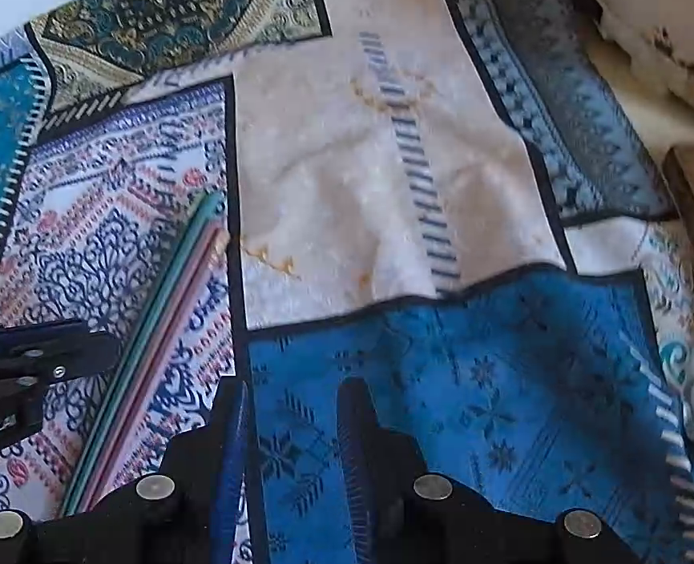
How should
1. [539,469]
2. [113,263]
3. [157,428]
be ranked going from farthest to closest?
[113,263] → [157,428] → [539,469]

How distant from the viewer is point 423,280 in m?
0.230

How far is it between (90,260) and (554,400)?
259 millimetres

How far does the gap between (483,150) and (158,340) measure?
20.0cm

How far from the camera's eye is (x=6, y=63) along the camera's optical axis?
0.336 meters

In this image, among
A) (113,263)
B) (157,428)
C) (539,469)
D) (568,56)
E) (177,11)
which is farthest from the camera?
(177,11)

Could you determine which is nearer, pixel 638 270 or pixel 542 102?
pixel 638 270

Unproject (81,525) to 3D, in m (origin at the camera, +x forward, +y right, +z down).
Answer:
(0.064, -0.041, 0.040)

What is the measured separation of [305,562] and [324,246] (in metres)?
0.150

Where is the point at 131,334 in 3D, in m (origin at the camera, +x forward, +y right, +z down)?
(0.231, -0.108, 0.027)

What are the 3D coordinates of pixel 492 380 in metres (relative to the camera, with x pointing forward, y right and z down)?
(0.206, 0.064, 0.043)

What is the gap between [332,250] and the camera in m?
0.245

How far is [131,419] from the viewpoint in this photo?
21.4 centimetres

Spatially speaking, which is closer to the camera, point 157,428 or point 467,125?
point 157,428

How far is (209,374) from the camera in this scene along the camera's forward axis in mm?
222

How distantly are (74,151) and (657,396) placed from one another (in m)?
0.383

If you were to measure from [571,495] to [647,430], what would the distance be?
4.2cm

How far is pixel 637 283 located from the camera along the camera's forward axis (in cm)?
21.6

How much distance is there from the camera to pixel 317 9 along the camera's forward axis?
33.8 centimetres

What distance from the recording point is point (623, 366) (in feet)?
0.593

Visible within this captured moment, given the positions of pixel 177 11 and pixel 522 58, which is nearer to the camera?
pixel 522 58

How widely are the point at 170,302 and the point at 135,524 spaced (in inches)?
7.24

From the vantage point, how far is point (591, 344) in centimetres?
18.9
